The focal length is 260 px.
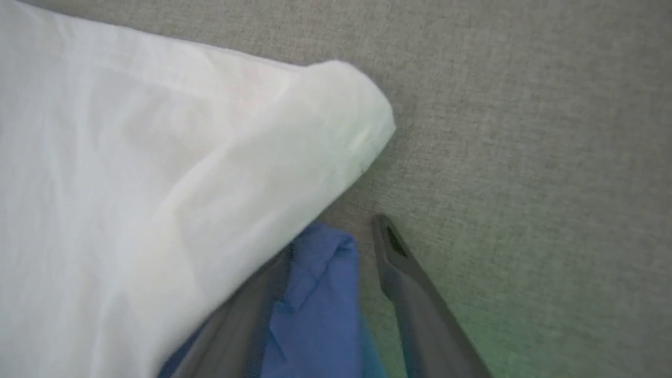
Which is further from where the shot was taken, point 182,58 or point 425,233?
point 182,58

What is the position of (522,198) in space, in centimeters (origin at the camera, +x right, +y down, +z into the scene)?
(6.8, 0.4, 9.3)

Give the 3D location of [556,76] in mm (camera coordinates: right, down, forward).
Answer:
(83, -42, 94)

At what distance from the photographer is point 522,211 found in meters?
0.092

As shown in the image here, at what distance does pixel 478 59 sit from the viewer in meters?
0.099

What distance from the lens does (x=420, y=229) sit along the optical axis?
98 millimetres

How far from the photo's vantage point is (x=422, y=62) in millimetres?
103

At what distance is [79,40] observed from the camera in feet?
0.435

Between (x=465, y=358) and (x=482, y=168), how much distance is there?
66 mm

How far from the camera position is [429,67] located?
10.2 centimetres

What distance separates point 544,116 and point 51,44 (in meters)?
0.245

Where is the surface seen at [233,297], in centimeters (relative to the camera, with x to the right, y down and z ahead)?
(-2.8, 3.0, 7.1)

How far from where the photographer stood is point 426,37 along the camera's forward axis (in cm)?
10.4

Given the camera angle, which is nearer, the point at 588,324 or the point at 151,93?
the point at 588,324

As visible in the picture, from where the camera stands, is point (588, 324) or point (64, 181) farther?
point (64, 181)

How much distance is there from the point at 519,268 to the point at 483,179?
34 mm

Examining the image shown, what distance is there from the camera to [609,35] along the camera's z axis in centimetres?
9.2

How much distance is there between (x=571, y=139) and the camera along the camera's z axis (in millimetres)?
92

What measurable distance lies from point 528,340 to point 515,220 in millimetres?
43

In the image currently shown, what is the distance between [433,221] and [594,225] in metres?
0.056

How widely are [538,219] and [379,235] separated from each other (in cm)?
5.8
